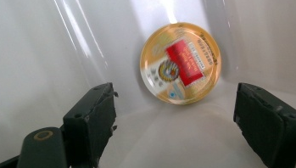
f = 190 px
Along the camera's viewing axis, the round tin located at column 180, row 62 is 16 centimeters out.
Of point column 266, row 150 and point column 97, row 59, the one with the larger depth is point column 97, row 59.
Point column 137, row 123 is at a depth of 18 centimeters.
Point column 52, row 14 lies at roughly 17 centimeters from the camera.
